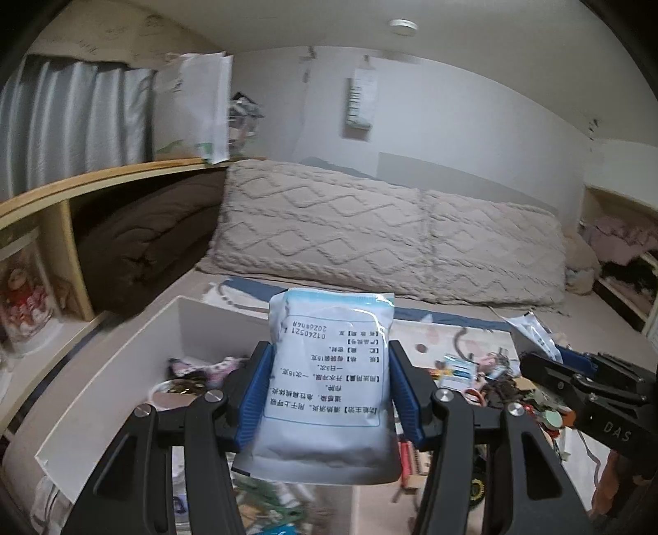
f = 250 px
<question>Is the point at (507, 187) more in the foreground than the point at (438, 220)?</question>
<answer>No.</answer>
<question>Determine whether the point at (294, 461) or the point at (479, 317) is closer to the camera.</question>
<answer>point at (294, 461)</answer>
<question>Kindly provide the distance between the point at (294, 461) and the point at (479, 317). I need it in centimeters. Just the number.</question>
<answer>71.7</answer>
